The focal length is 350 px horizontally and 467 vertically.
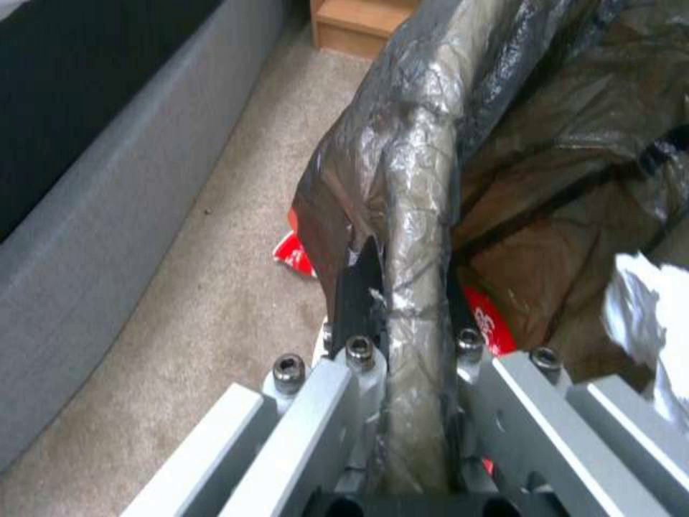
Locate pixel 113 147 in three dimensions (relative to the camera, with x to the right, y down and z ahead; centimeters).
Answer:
(-30.7, -11.7, 46.3)

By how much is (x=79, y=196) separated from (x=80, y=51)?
0.126 metres

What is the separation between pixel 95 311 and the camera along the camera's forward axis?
1.618 feet

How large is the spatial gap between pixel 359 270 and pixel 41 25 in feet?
1.388

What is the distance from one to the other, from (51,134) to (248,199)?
1.035 ft

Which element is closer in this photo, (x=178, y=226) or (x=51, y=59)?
(x=51, y=59)

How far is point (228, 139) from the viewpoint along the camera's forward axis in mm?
731

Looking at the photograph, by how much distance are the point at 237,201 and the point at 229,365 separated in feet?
0.813

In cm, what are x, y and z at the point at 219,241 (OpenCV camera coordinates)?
(-22.2, -3.0, 62.5)

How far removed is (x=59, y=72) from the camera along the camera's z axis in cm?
37.7

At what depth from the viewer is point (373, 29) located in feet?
2.562

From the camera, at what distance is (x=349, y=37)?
2.697 ft

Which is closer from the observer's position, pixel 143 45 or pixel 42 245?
pixel 42 245

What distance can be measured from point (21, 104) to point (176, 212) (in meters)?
0.270

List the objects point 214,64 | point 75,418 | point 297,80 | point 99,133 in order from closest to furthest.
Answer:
1. point 99,133
2. point 75,418
3. point 214,64
4. point 297,80

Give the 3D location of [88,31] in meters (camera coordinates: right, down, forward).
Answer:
(-0.292, -0.200, 0.396)

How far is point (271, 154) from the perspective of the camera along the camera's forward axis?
713 millimetres

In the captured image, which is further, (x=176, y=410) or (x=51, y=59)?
(x=176, y=410)

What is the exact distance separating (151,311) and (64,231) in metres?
0.178

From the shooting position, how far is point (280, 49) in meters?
0.865

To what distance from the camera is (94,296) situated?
484 millimetres

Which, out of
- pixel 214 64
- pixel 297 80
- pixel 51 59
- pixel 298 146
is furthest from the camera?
pixel 297 80

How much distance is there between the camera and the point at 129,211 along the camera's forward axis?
507mm
